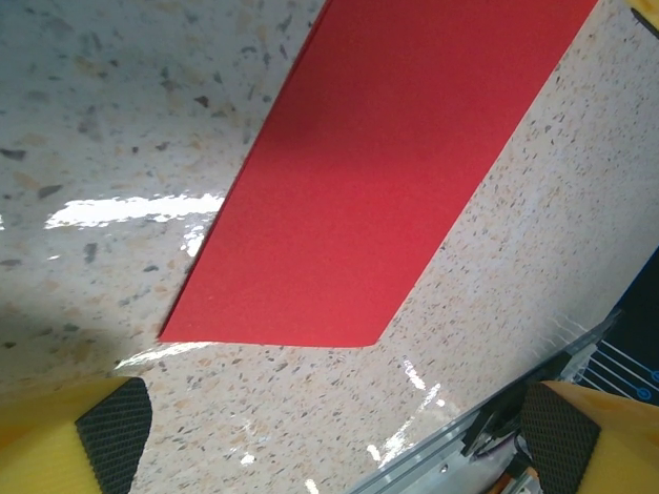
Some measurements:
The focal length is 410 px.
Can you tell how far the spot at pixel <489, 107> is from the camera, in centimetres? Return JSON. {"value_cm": 13.3}
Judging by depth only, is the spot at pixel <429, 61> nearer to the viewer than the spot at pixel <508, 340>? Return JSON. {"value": true}
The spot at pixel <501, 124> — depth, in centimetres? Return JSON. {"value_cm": 14.2}
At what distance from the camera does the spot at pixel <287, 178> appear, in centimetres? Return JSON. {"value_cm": 9.7}
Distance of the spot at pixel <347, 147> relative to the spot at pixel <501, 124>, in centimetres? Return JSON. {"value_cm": 7.0}
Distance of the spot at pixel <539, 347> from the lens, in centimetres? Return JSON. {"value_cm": 39.1}
